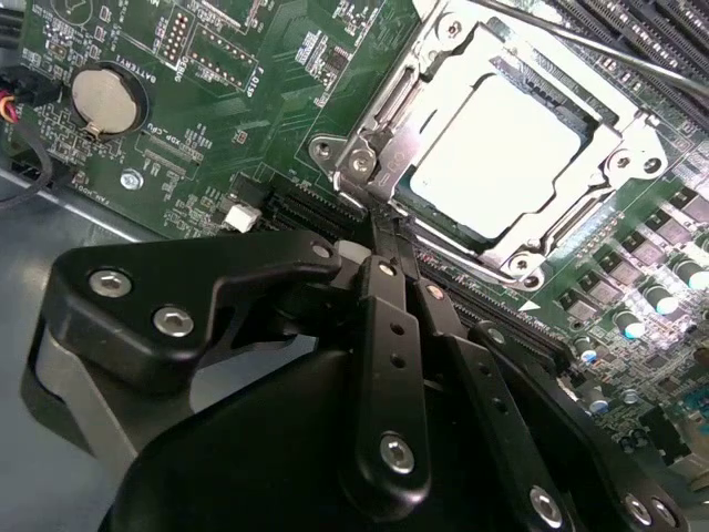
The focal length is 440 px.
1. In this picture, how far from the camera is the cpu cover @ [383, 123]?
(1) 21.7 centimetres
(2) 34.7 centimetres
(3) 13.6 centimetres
3
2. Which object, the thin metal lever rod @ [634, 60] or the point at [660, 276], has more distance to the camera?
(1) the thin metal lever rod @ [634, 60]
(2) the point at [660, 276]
2
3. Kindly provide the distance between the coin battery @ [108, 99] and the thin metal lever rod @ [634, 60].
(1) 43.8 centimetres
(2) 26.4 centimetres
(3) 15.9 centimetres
3
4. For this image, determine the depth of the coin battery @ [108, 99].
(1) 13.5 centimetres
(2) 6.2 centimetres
1
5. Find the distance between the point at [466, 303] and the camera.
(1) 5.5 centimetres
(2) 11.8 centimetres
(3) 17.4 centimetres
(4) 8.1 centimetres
3
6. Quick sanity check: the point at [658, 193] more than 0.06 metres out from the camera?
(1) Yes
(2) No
1
